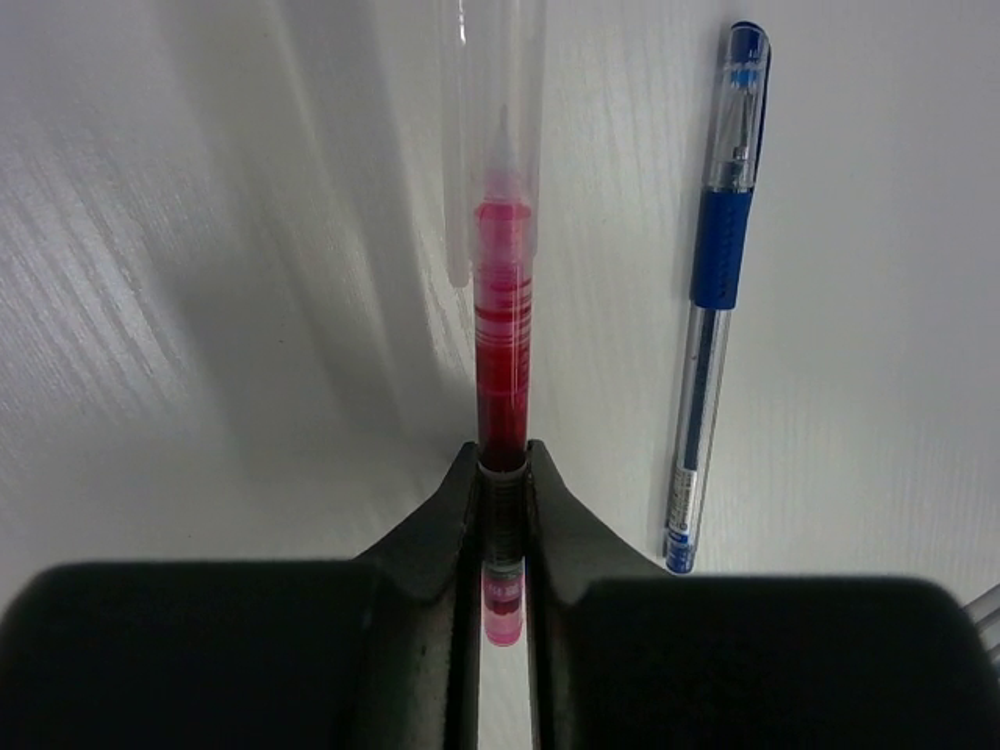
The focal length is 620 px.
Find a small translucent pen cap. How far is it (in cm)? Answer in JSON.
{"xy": [741, 105], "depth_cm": 14.2}
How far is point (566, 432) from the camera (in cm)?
15.9
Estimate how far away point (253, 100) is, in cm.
10.8
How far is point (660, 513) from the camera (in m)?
0.18
